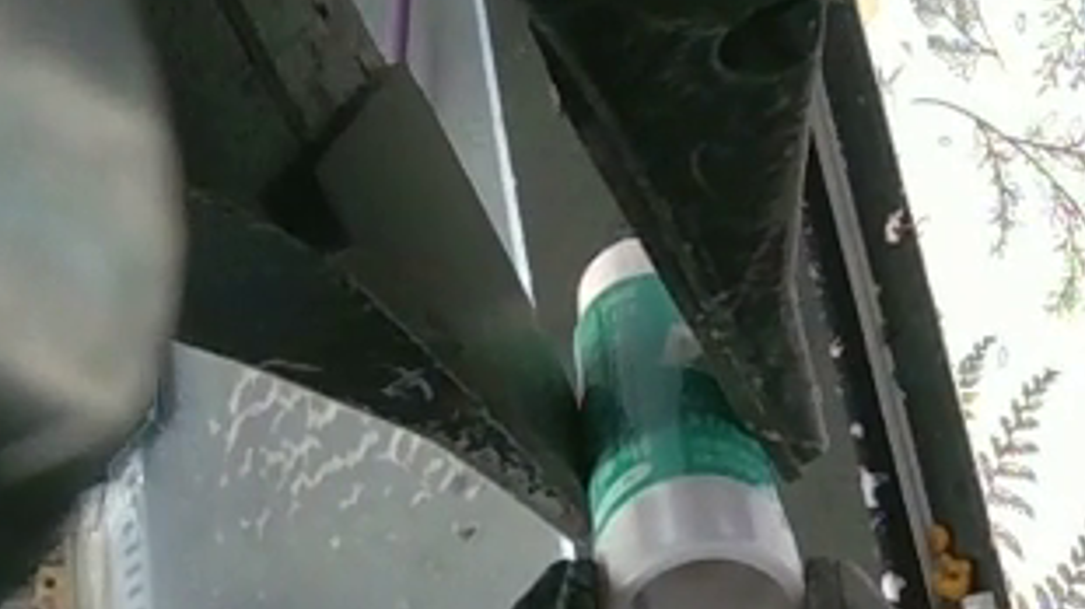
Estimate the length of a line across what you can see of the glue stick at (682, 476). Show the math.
Actual size ≈ 1.8 cm
Endpoints: (591, 486), (772, 468)
Size in the image = √((772 − 591)² + (486 − 468)²) = 182 px
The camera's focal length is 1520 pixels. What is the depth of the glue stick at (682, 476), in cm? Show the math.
Distance = focal length × actual size ÷ size in the image = 1520 × 1.8 ÷ 182 = 15.0 cm
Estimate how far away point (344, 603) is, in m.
0.581
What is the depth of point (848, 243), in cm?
39.8
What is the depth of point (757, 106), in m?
0.107
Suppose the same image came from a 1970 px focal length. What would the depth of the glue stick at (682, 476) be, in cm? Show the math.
Distance = focal length × actual size ÷ size in the image = 1970 × 1.8 ÷ 182 = 19.5 cm
